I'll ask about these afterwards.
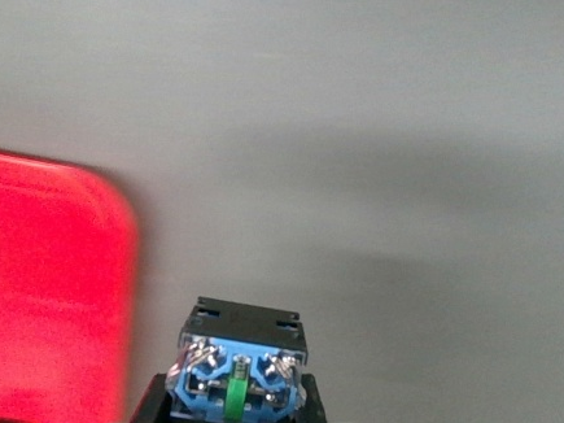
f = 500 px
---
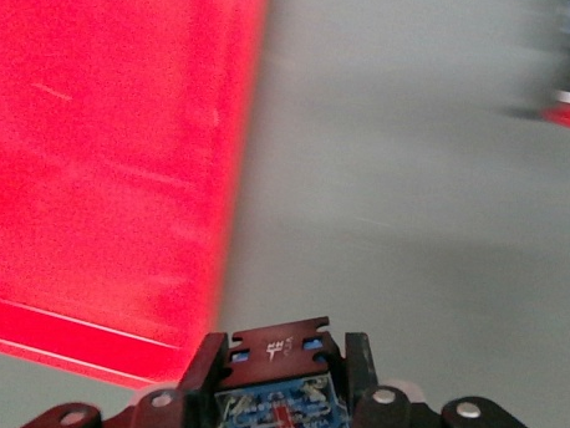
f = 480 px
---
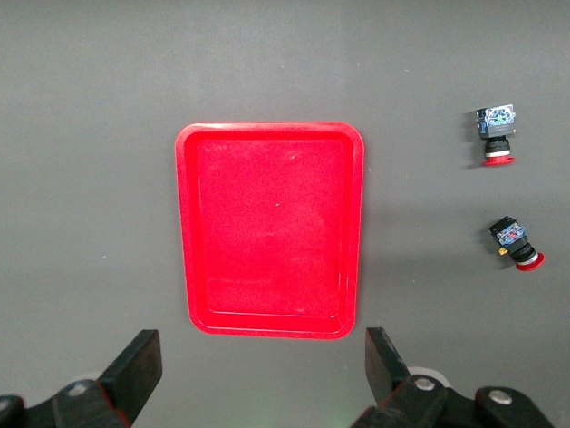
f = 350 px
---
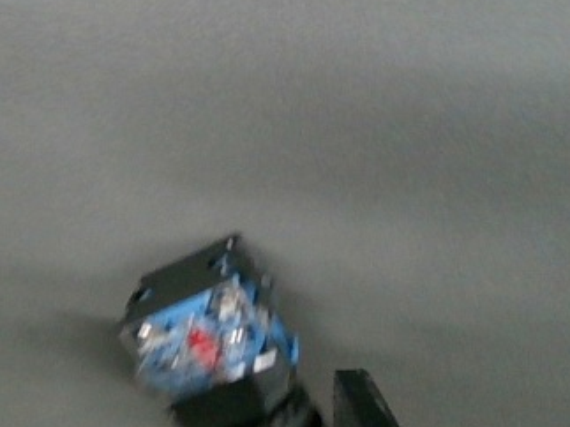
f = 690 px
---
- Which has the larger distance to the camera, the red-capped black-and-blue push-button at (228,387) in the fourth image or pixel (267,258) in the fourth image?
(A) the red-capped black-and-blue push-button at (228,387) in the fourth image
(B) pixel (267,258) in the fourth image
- (B)
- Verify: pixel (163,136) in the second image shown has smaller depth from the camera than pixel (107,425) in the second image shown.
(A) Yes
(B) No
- (B)
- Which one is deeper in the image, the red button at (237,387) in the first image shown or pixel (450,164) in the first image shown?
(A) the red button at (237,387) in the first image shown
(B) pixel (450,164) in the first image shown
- (B)
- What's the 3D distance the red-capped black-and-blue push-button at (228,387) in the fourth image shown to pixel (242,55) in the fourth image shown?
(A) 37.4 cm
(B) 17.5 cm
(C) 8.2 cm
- (C)
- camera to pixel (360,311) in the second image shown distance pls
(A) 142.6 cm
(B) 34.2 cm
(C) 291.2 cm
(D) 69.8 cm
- (B)
